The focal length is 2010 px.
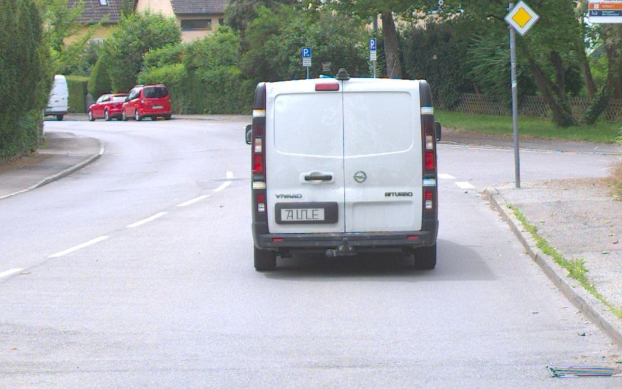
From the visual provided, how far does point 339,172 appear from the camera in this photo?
18.9 metres

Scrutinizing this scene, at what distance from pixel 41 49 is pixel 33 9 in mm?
936

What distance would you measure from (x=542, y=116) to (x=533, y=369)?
52.5m

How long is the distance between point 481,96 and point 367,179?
181 ft

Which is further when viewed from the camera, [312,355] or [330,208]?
[330,208]

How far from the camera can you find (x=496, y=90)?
2880 inches

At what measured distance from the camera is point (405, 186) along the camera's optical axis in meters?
18.9

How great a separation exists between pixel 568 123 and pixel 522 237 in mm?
38590

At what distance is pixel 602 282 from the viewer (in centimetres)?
1665

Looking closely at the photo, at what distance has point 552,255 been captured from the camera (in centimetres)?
2097

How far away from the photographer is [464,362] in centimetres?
1266

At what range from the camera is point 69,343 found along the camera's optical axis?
14.1 metres

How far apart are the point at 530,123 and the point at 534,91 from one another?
918 centimetres

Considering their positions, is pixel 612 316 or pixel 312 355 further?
pixel 612 316

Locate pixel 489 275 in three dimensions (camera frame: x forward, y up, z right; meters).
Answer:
(19.15, -0.77, 1.71)

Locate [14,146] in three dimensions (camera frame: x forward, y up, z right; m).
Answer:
(48.31, 1.16, -7.10)

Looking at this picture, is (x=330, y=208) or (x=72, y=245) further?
(x=72, y=245)

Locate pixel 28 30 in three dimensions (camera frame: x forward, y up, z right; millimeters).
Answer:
(46761, 3801, -6561)

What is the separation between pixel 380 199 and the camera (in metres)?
19.0

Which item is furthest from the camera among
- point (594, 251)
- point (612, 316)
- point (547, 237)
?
point (547, 237)

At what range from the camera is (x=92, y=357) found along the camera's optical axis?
43.4 feet

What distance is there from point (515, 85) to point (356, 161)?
5347cm

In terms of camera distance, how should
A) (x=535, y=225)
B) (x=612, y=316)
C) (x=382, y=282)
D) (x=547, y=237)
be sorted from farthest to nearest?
(x=535, y=225)
(x=547, y=237)
(x=382, y=282)
(x=612, y=316)
